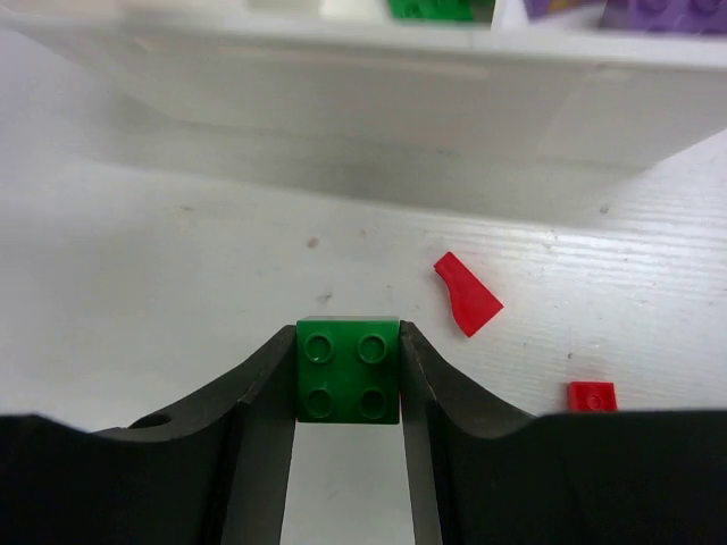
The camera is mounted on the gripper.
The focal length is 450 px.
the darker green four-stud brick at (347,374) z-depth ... 12.9 centimeters.
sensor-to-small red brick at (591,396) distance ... 17.6 centimeters.
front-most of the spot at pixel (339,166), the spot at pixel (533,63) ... The spot at pixel (533,63).
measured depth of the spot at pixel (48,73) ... 25.7 centimeters.
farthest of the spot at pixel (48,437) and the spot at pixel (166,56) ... The spot at pixel (166,56).
